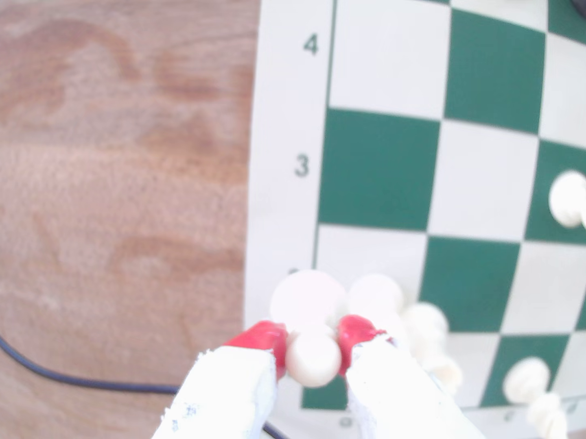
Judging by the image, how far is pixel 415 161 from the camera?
15.3 centimetres

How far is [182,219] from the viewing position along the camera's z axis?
16.0 cm

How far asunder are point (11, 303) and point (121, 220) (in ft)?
0.218

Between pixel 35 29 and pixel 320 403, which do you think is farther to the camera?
pixel 320 403

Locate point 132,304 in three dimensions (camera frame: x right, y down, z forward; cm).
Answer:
(-5.7, 3.0, 17.0)

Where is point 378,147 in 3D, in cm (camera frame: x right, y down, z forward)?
(2.6, -2.2, 15.1)

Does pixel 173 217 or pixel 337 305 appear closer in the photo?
pixel 337 305

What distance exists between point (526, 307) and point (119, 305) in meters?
0.151

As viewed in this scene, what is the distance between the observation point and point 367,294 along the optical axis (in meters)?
0.162

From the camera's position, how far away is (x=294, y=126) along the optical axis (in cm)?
15.0

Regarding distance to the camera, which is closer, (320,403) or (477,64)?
(477,64)

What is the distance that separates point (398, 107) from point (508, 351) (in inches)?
4.11

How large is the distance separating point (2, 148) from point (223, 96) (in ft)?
0.276

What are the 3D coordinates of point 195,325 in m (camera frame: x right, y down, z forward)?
(-0.034, 0.037, 0.172)

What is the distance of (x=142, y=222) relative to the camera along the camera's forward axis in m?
0.160

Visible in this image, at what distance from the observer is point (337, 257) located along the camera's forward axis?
0.534 ft

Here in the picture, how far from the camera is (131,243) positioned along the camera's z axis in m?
0.162

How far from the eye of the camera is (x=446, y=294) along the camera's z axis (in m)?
0.167

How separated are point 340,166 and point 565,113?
3.26 inches

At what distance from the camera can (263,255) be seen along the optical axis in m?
0.162

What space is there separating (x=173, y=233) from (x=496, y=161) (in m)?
0.109
